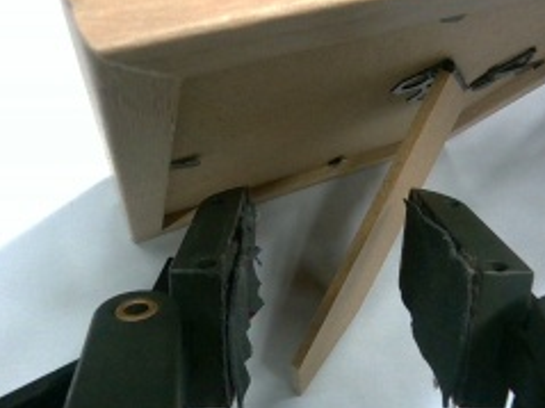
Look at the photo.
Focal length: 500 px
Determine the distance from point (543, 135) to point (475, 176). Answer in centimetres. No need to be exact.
4
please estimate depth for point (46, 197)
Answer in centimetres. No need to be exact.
17
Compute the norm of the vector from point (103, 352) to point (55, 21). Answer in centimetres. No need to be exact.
19
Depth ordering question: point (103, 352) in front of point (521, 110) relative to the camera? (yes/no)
yes
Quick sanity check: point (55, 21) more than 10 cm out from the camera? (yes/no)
yes
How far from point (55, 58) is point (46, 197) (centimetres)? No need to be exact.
7
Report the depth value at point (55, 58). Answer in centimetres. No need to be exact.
20
